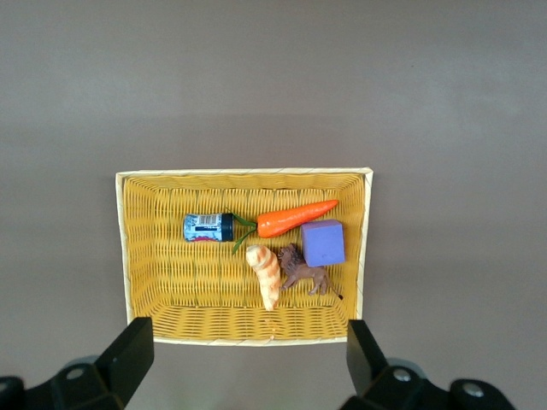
Prompt: Find the distance between pixel <45, 236> and the camera. I need it in inches.
Response: It's 22.3 in away.

Prompt: Find the distance between pixel <232, 125> and the camera. I need it in inches.
Response: It's 21.1 in away.

Prompt: Find the distance between pixel <79, 270> and the camera. I need it in inches.
Response: It's 22.9 in away.

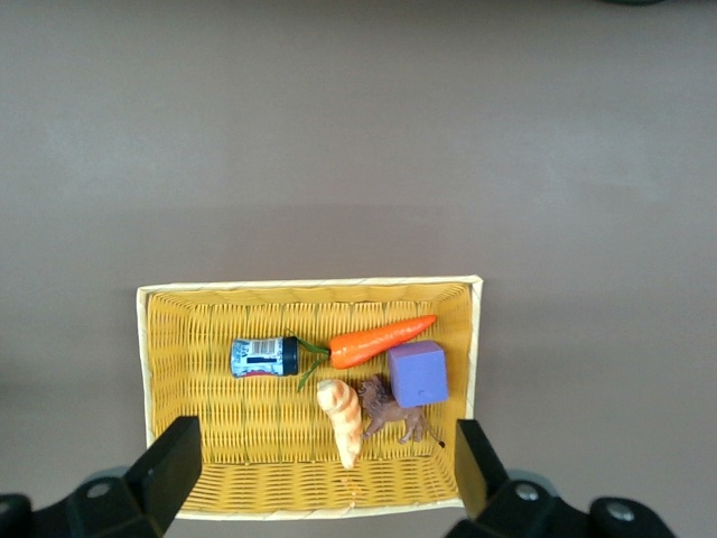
Prompt: Find the distance between pixel <340, 411> and the camera. I need it in inches.
Response: It's 19.6 in away.

Prompt: Find the distance between pixel <585, 367> and the camera. I need it in inches.
Response: It's 22.8 in away.

Prompt: Find the distance between pixel <186, 446> and the camera. I need it in inches.
Response: It's 5.4 in away.

